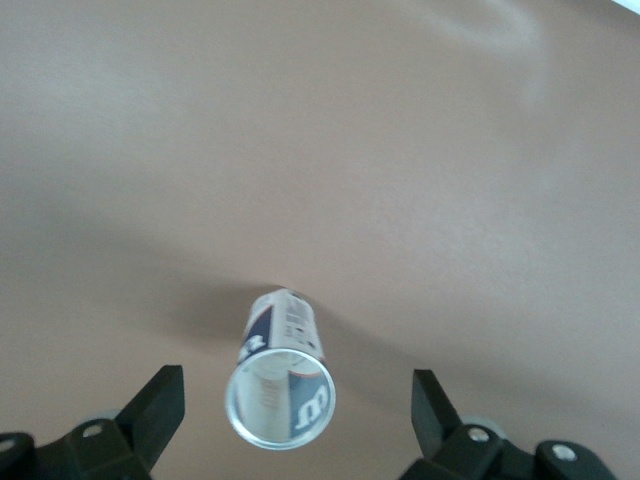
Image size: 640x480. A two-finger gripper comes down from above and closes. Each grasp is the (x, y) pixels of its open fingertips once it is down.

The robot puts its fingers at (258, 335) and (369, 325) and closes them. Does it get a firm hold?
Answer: No

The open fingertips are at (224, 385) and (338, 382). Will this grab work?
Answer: Yes

